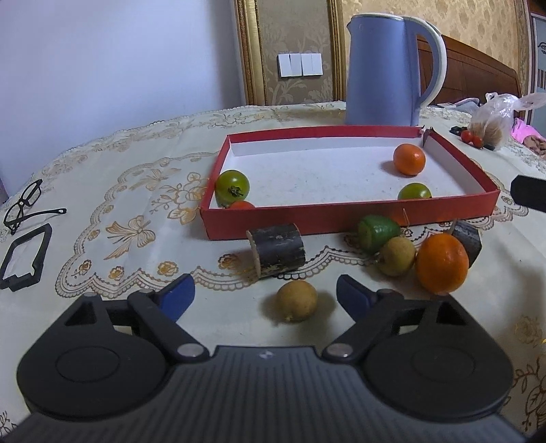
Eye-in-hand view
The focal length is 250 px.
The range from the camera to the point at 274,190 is 28 cm.
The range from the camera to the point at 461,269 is 13 cm.
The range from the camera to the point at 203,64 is 80 cm.
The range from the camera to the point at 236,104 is 92 cm.
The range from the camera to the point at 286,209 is 20 cm.
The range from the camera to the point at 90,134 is 79 cm.
